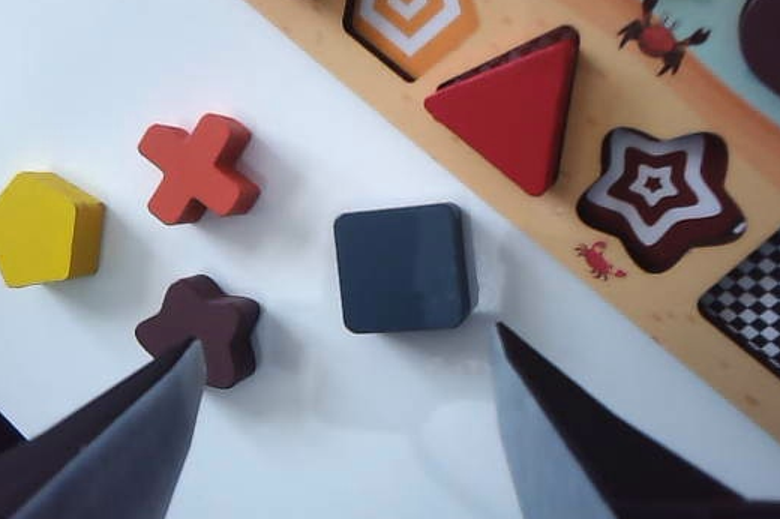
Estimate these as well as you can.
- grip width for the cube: 3.5 centimeters.
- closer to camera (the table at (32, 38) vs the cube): The cube.
